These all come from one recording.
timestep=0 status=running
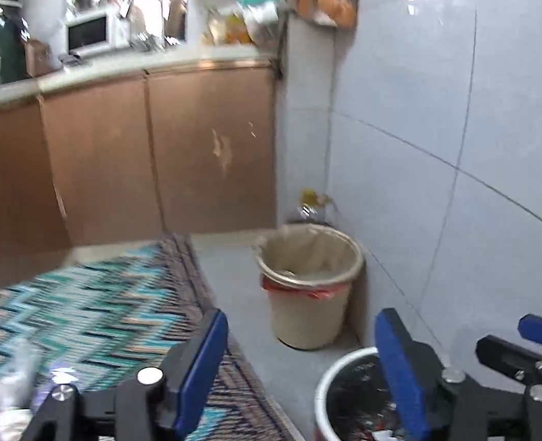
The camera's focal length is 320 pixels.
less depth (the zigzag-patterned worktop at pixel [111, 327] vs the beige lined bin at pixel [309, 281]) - The zigzag-patterned worktop.
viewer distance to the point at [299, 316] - 78 centimetres.
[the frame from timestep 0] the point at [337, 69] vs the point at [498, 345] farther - The point at [337, 69].
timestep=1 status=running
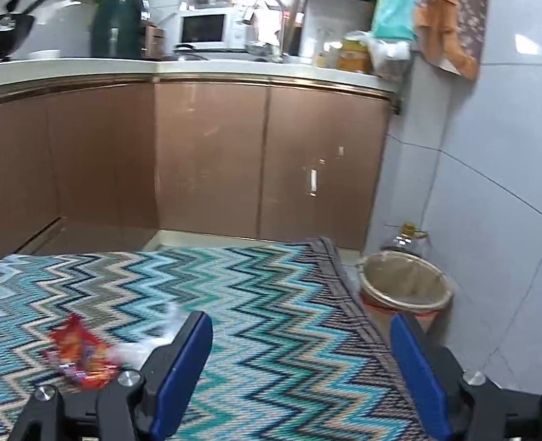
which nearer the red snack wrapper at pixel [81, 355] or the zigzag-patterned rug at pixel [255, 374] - The red snack wrapper.
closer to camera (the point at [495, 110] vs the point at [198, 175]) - The point at [495, 110].
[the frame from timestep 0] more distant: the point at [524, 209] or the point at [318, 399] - The point at [318, 399].
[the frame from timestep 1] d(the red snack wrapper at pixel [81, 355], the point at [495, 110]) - 92 centimetres.
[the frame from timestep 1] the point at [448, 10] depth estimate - 66 centimetres.
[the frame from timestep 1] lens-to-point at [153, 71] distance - 104 centimetres.
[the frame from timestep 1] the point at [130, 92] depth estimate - 93 centimetres.
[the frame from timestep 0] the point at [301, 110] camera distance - 93 centimetres.
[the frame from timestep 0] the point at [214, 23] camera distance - 134 centimetres.
